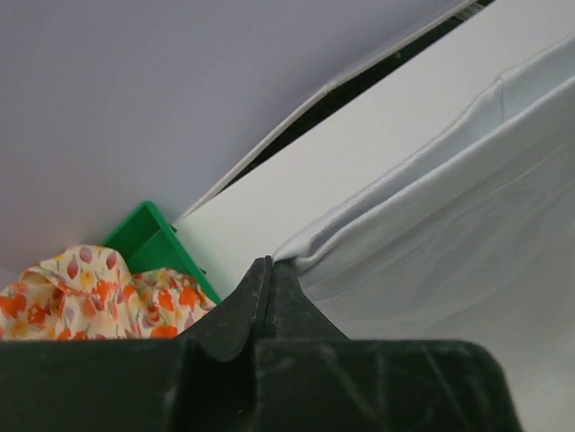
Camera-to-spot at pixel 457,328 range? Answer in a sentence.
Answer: It's about 0.427 meters away.
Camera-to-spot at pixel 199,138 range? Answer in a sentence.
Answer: It's about 0.676 meters away.
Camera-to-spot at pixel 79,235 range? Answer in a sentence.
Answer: It's about 0.687 meters away.
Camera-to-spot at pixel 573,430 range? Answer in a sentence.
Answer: It's about 0.342 meters away.
